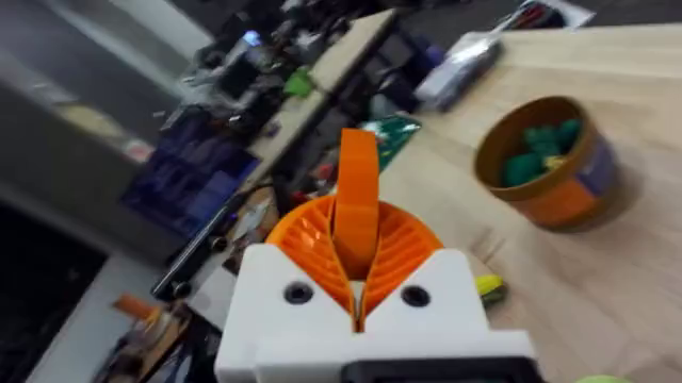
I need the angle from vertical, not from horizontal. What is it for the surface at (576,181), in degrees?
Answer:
8
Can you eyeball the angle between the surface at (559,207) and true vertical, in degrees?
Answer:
8
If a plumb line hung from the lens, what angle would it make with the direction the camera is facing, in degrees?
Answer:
67
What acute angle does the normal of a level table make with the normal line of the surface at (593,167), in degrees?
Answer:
84
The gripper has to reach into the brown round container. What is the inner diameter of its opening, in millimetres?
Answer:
124
